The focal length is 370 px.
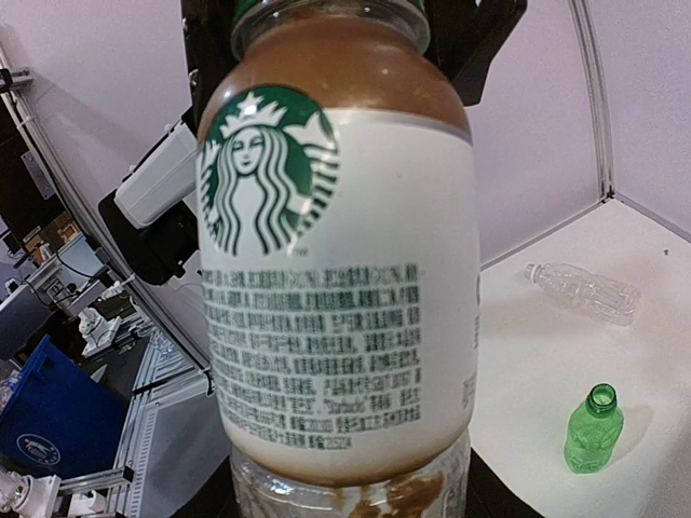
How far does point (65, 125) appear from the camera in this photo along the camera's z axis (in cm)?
47.4

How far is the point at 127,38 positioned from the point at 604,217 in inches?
37.65

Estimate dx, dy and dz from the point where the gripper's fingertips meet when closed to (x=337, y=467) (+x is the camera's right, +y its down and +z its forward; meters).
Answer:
(-0.003, -0.023, -0.047)

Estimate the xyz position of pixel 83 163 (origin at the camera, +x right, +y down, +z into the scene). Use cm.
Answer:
(-45.8, -16.4, 51.4)

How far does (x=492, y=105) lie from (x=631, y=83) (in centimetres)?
30.3

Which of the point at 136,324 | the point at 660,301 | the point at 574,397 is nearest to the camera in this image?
the point at 574,397

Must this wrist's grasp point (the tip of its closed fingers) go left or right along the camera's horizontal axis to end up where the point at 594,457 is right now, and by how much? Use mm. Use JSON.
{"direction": "right", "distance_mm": 259}

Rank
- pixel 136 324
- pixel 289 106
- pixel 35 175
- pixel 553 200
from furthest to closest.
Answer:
pixel 136 324, pixel 553 200, pixel 35 175, pixel 289 106

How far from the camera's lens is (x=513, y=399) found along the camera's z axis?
0.458 meters

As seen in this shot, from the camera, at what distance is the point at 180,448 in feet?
2.034

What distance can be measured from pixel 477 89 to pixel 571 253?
635 mm

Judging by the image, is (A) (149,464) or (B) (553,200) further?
(B) (553,200)

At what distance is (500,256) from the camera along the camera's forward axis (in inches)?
30.35

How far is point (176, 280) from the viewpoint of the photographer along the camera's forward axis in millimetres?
417

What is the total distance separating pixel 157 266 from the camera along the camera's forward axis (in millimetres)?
395

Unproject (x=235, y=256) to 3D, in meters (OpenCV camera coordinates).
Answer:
(-0.015, 0.000, 0.048)

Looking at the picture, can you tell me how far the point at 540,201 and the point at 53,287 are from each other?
1.078 metres

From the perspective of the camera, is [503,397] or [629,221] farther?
[629,221]

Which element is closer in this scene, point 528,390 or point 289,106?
point 289,106

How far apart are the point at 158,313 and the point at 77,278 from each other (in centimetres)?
21.8

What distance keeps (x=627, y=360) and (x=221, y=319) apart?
0.567 meters

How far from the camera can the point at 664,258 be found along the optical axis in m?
0.495

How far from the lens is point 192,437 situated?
2.077ft

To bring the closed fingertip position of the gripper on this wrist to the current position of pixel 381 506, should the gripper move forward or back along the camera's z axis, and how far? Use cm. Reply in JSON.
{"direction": "back", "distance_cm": 4.6}

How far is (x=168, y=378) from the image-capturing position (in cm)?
83.0

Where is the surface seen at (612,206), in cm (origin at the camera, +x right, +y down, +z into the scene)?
(58.7, -11.3, 66.2)

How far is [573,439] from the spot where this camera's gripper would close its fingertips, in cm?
33.4
